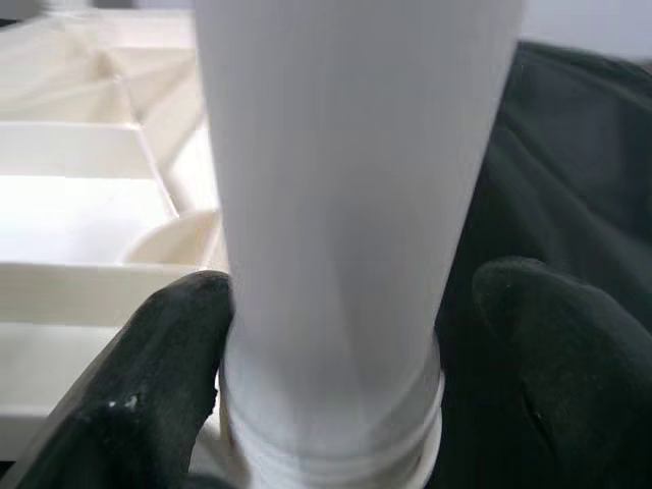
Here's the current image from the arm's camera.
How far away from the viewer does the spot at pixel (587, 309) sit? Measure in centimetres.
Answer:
6.8
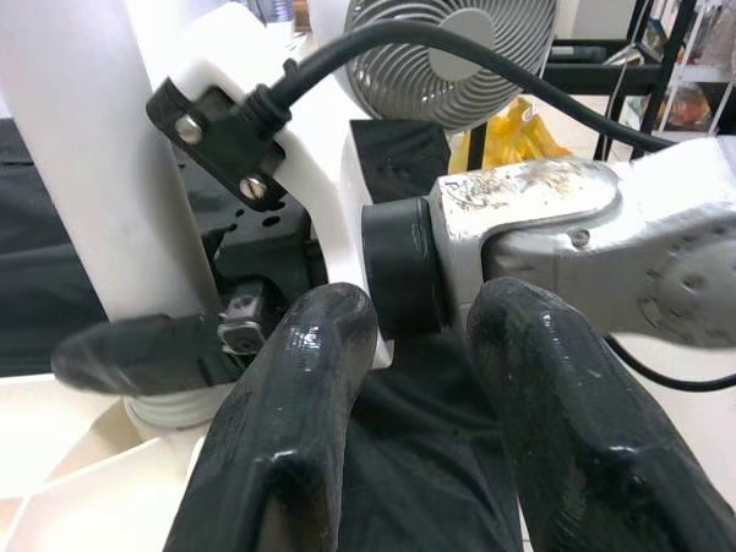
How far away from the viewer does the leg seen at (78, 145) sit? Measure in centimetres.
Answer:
13.0
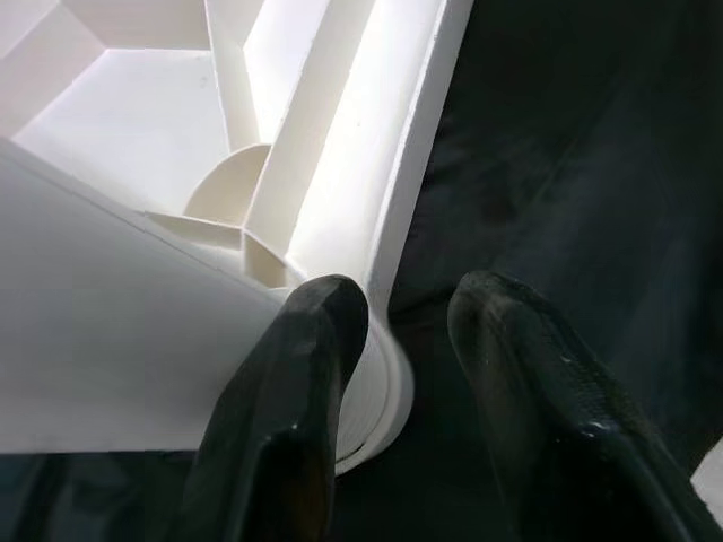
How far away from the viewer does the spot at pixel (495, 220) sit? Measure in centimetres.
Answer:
17.5
